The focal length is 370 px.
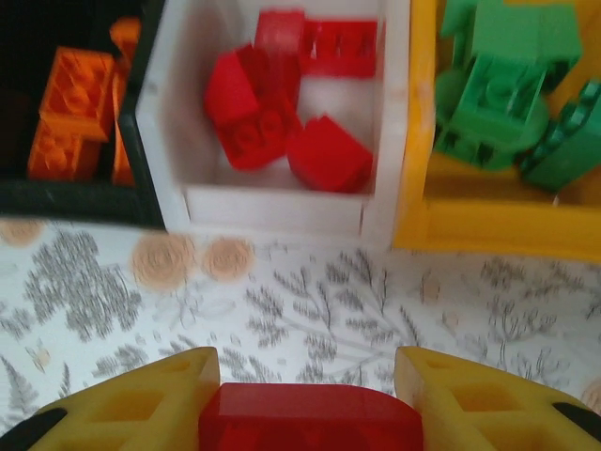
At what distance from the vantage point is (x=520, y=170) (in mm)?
211

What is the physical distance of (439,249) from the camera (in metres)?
0.18

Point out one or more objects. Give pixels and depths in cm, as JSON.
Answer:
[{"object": "red lego", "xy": [310, 417], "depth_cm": 7.8}, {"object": "white bin", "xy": [283, 211], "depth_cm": 18.6}, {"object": "black bin", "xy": [19, 56], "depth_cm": 22.0}, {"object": "orange-yellow bin", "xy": [488, 230], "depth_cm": 17.3}]

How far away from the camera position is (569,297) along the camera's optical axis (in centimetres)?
19.6

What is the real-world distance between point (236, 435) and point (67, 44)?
11.29 inches

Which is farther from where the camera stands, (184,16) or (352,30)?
(352,30)

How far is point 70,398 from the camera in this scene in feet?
0.22

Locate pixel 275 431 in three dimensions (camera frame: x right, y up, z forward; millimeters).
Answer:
(-6, -44, 78)

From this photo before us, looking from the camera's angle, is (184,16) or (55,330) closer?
(184,16)

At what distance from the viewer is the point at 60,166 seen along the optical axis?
228 mm

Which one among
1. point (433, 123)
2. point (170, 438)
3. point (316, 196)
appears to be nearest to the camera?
point (170, 438)

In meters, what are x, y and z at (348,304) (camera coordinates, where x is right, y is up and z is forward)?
(0.026, -0.045, 0.208)

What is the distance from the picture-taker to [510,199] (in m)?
0.21

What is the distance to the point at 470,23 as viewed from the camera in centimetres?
20.4

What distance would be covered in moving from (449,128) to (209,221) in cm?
13.7

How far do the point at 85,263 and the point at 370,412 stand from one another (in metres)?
0.22

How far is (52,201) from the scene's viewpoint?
0.21 meters

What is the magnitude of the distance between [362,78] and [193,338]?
19.4 centimetres
